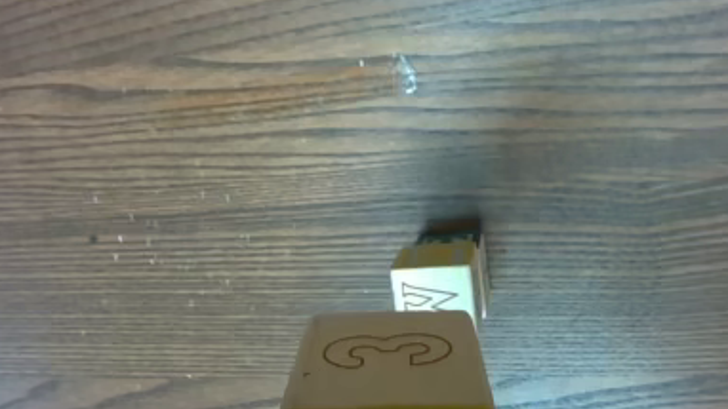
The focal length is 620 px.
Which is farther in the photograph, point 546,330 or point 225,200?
point 225,200

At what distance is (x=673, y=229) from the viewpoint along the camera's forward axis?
0.252 metres

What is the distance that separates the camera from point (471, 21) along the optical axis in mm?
255

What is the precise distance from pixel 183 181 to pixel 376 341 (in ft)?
0.743

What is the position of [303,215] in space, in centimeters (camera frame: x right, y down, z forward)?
(-2.8, 0.6, 29.4)

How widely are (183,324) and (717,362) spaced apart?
0.845 ft

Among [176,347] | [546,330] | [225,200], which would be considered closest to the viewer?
[546,330]

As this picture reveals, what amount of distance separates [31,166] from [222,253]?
0.356 feet

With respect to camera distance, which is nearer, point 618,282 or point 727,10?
point 727,10

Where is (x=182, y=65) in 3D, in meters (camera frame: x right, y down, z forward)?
(-0.083, -0.064, 0.292)

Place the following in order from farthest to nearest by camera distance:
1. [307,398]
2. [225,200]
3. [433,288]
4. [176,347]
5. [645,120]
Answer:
1. [176,347]
2. [225,200]
3. [645,120]
4. [433,288]
5. [307,398]

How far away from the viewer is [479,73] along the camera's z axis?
25.9cm

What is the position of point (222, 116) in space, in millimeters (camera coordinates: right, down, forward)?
(-65, -40, 293)

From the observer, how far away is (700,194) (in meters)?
0.246

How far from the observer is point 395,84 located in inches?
10.60

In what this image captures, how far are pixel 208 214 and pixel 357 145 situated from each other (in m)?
0.083

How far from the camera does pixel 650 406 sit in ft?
0.892

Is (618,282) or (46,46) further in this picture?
(46,46)

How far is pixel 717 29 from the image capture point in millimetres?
232

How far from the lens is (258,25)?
0.279m

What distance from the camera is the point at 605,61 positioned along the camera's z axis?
0.804 ft

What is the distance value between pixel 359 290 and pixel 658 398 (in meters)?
0.147

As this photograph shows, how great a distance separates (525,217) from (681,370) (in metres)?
0.099
